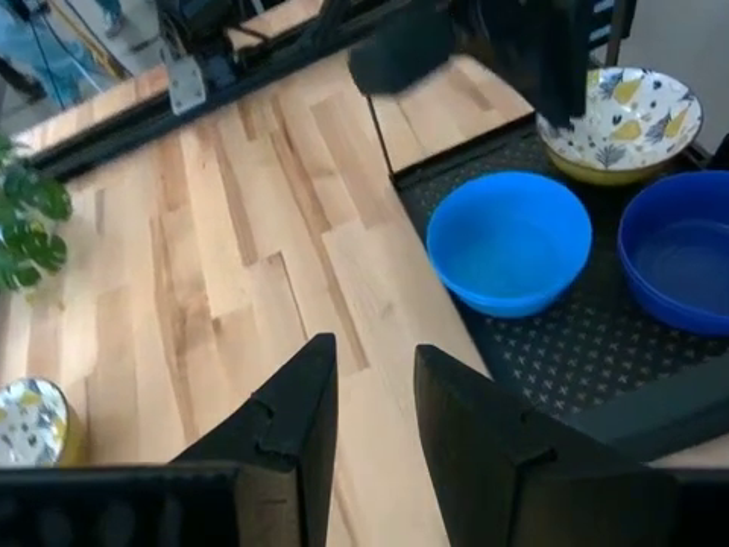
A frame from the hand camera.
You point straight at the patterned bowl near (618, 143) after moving 24 cm to the right and 2 cm up.
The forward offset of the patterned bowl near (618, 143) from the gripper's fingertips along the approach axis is 35 cm.
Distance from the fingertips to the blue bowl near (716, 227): 39 cm.
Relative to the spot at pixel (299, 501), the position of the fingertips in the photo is higher.
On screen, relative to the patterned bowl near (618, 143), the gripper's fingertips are lower.
